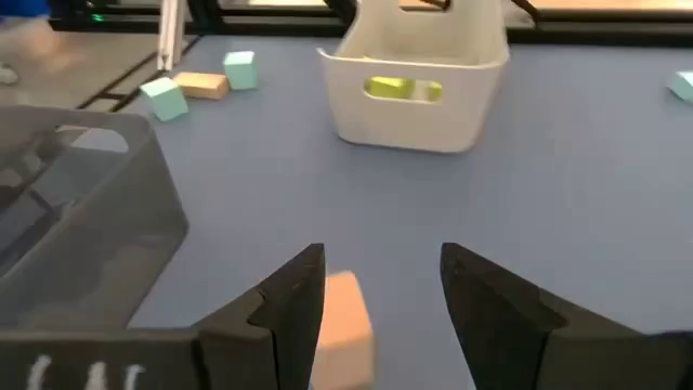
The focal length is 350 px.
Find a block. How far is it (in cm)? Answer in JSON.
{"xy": [162, 91], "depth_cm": 33.7}
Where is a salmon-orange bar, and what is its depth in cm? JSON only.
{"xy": [206, 86], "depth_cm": 37.2}
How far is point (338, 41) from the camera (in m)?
0.469
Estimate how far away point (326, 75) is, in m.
0.263
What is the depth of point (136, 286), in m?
0.204
